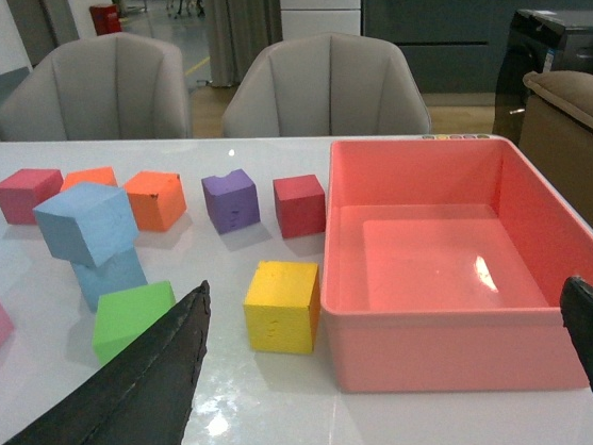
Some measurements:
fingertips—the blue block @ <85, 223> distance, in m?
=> About 0.376 meters.
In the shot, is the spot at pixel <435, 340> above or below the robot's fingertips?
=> Below.
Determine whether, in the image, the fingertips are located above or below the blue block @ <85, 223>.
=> Below.
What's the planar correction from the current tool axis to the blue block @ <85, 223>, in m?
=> 0.240 meters to the left, then 0.147 meters down.
